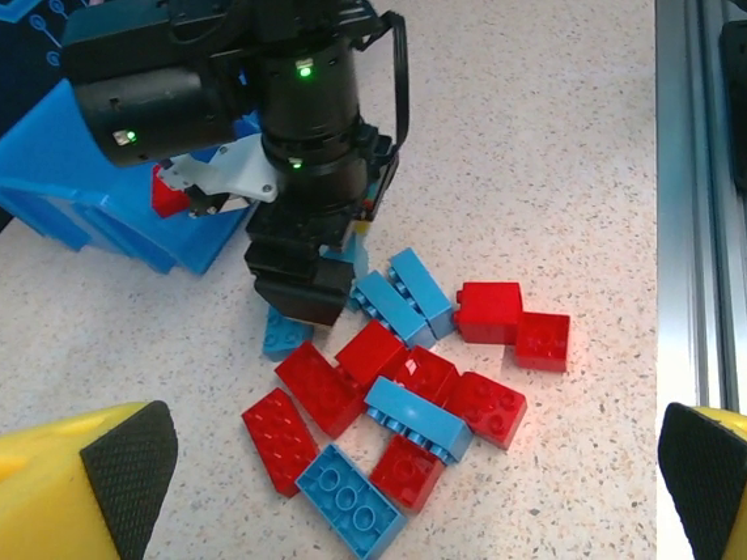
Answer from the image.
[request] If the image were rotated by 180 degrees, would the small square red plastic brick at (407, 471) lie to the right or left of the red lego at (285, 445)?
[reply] left
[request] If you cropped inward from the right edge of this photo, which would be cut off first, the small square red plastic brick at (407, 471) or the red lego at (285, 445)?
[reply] the small square red plastic brick
